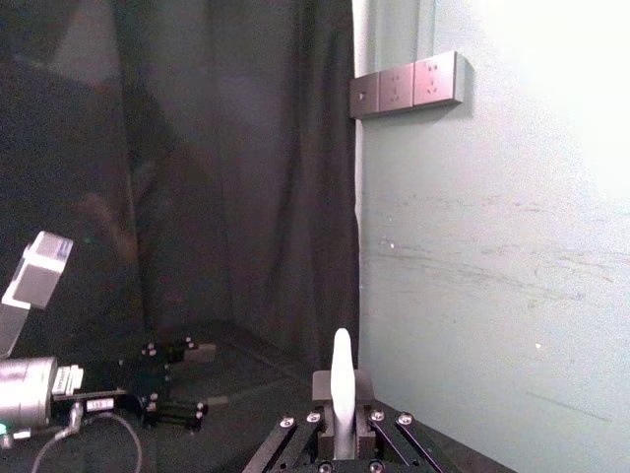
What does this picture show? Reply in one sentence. A black gripper holds a slim white object upright in front of a dark curtain and a pale wall, with part of a robotic arm visible on the left.
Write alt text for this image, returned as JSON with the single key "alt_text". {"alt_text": "A robot gripper holding a slender white object near a scuffed pale wall with a row of sockets, beside black drapery."}
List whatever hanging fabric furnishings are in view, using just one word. Curtain
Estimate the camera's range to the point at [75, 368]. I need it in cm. 36.6cm
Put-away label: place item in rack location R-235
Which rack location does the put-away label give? R-235
